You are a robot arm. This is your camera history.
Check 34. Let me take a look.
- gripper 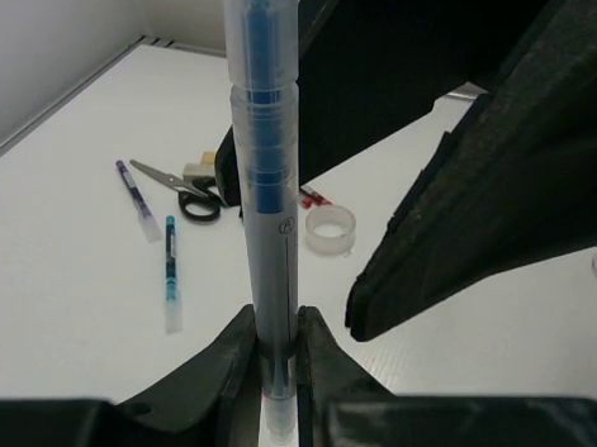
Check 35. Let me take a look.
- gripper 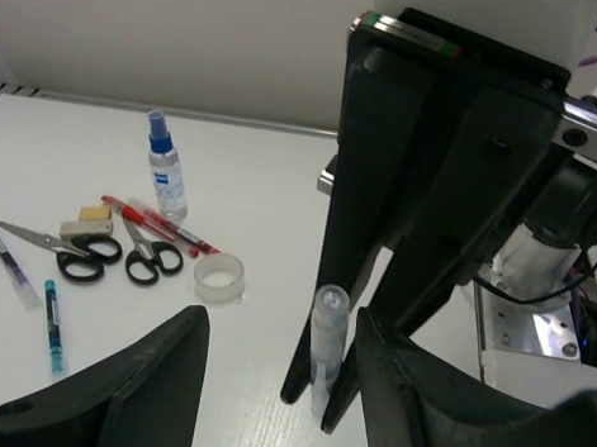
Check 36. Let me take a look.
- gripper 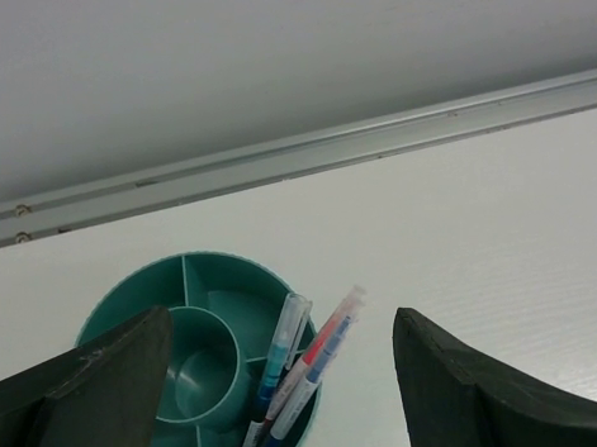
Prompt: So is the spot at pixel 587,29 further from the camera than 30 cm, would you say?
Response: Yes

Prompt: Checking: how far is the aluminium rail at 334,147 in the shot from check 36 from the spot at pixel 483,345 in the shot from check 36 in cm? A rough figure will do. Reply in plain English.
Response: Best guess: 22 cm.

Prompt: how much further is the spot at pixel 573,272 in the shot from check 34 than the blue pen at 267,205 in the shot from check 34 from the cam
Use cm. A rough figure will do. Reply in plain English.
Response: Something like 37 cm.

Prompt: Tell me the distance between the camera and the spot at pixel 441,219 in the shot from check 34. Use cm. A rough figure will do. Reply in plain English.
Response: The spot at pixel 441,219 in the shot from check 34 sits about 7 cm away.

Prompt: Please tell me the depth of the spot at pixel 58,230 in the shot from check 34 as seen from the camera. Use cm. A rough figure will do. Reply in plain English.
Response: Approximately 52 cm.

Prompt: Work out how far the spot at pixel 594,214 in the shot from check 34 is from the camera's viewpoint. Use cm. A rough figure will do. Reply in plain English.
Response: 9 cm or so.

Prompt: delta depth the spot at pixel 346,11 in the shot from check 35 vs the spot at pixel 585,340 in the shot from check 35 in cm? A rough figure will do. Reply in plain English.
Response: 23 cm behind.

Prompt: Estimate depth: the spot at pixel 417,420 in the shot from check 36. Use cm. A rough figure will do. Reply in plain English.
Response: Depth: 12 cm.

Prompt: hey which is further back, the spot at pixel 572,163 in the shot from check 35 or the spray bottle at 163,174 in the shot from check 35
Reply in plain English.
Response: The spray bottle at 163,174 in the shot from check 35 is further.

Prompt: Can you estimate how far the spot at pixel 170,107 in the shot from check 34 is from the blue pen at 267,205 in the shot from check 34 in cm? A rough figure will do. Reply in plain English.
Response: 64 cm or so.

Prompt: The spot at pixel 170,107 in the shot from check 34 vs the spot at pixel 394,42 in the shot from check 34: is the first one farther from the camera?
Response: Yes

